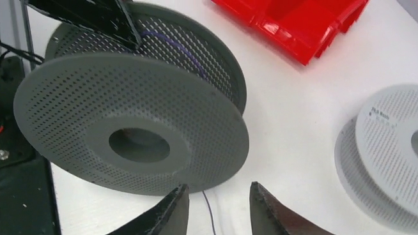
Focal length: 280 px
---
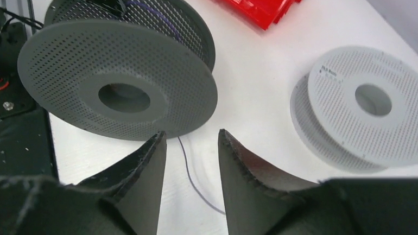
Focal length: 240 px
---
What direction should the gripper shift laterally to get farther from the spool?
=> right
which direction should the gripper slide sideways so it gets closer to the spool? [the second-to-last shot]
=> left
